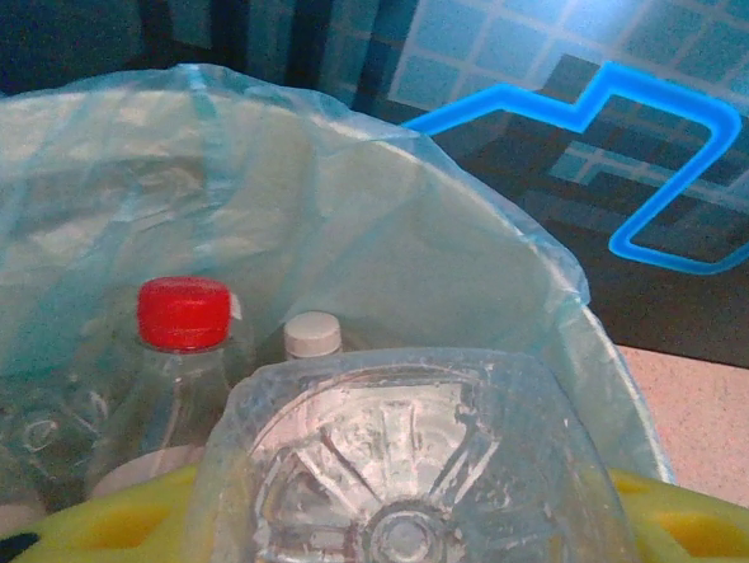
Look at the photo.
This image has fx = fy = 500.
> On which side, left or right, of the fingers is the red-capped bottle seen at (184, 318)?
Left
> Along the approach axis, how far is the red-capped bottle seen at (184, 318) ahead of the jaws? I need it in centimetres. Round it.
~7 cm
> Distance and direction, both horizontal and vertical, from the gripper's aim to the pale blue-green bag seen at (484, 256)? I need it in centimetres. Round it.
Right by 3 cm, up by 0 cm
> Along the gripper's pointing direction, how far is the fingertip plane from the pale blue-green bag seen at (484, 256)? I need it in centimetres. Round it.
~11 cm
